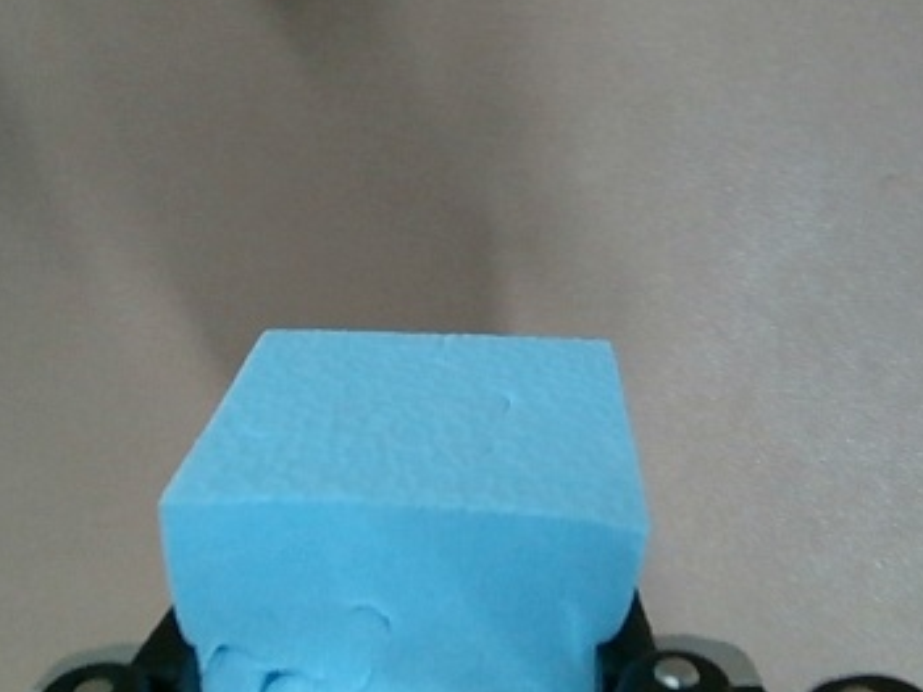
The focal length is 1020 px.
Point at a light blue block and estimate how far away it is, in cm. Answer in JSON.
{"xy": [403, 514], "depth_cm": 12.1}
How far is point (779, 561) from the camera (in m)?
0.240
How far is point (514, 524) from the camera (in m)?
0.121
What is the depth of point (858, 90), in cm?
22.3
